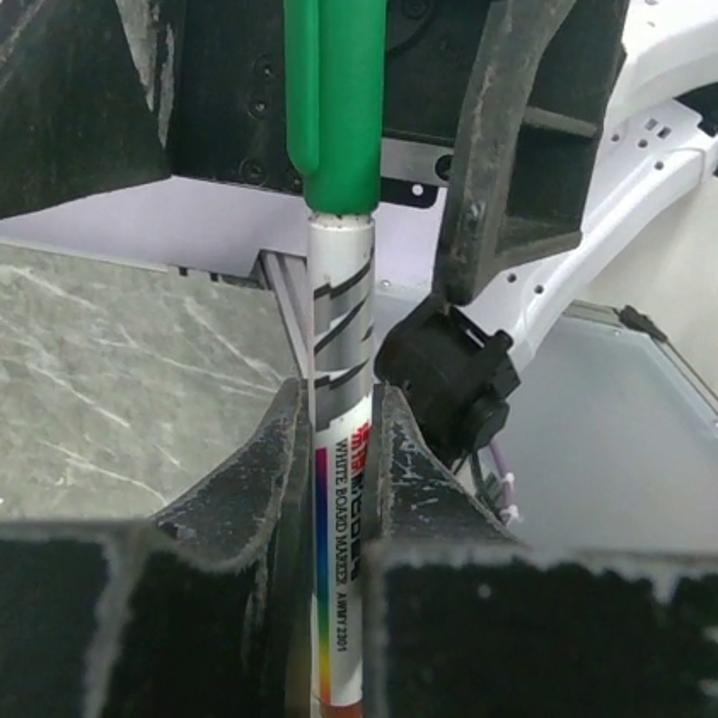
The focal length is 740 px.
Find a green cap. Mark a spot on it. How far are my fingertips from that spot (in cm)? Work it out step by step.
Where the fingertips would meet: pixel (353, 399), depth ≈ 14.9 cm
Green cap: pixel (328, 26), depth ≈ 9.1 cm
Ahead = object depth − fingertip depth = 9.1 − 14.9 = -5.8 cm
Right of the fingertips ≈ -0.1 cm
Down from the fingertips ≈ -5.3 cm
Distance = √(ahead² + right² + down²) = √((-5.8)² + (-0.1)² + (-5.3)²) = 7.9 cm
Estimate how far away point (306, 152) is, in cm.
9.7
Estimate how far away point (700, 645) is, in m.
0.031
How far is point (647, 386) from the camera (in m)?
0.862
